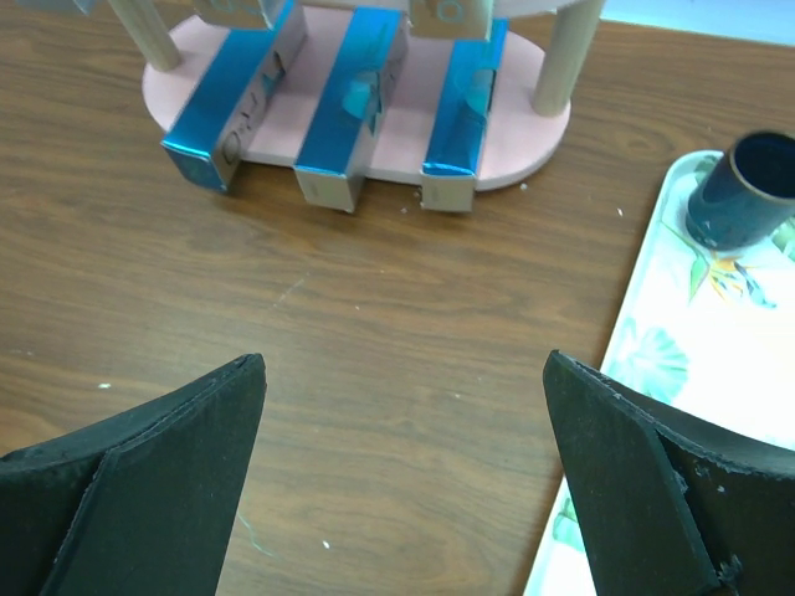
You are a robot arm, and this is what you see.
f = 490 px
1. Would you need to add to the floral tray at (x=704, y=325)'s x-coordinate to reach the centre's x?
no
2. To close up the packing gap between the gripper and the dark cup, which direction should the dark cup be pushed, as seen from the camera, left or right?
left
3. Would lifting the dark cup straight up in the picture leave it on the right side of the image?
yes
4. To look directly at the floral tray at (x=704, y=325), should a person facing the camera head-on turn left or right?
left
